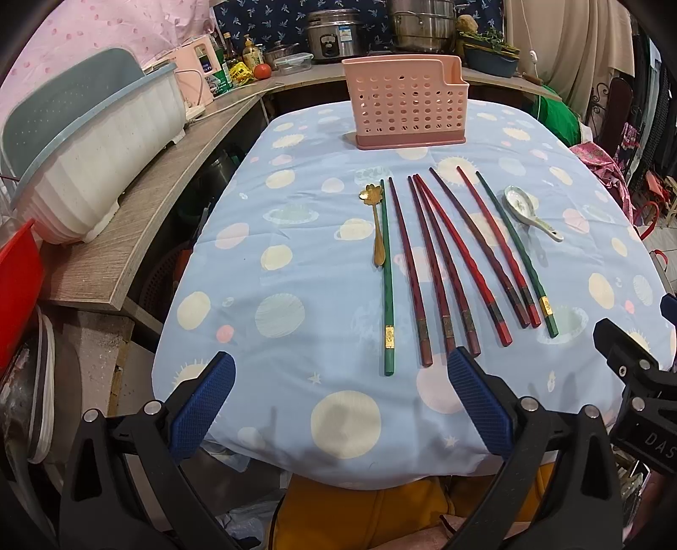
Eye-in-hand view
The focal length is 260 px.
Input: In this image, which is closer: the spot at [260, 201] or the spot at [456, 371]?
Output: The spot at [456, 371] is closest.
Input: The spot at [150, 132] is how far from the camera in millimetres?
Output: That's 326 mm.
Input: I'd like the distance from the camera to the spot at [507, 425]. I need it in millimetres.
Output: The depth is 57 mm.
Input: the spot at [477, 355] further from lens than the spot at [393, 145]
Output: no
Input: What's the camera's distance to the spot at [499, 163] in millimetres?
Output: I'd say 313 mm.
Input: Say how far the spot at [499, 163] is from the spot at [507, 425]. I need it in millimetres.
Output: I'd say 383 mm.
